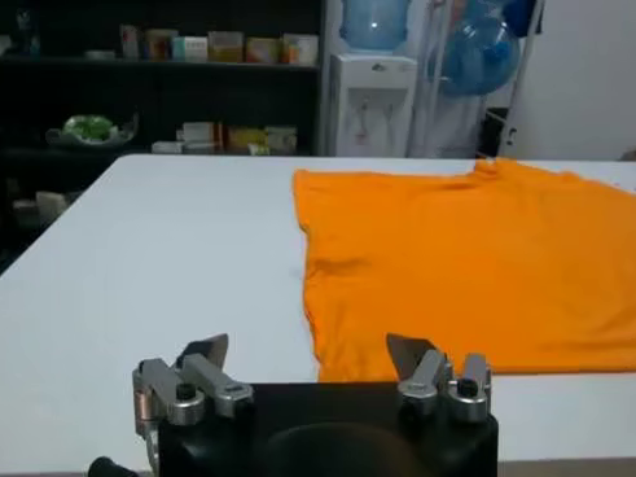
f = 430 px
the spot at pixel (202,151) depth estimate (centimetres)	188.5
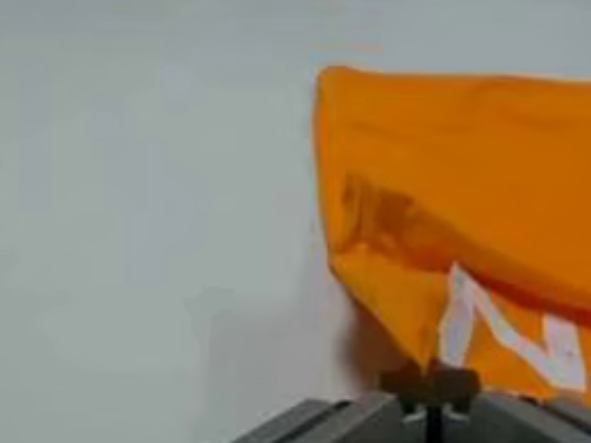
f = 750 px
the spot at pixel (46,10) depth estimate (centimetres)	57.6
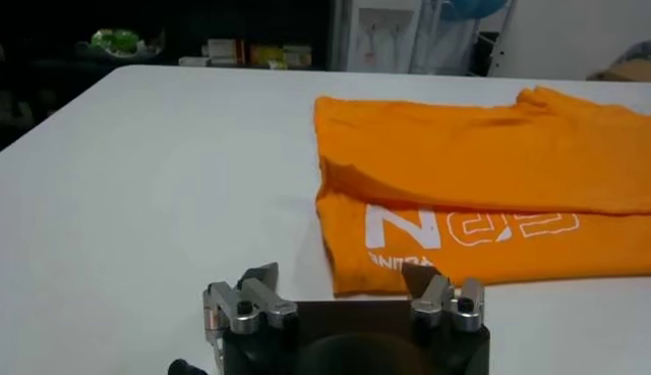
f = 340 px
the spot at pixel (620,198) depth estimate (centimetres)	31.5
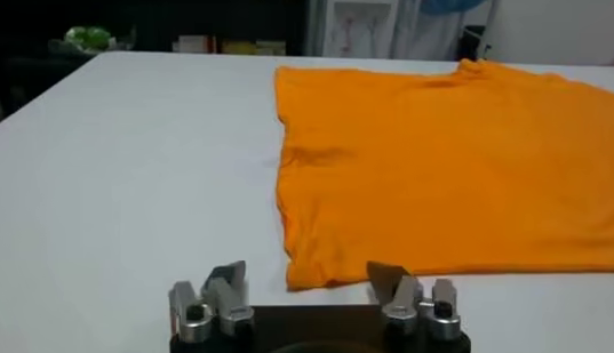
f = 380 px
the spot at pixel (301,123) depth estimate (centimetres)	43.2
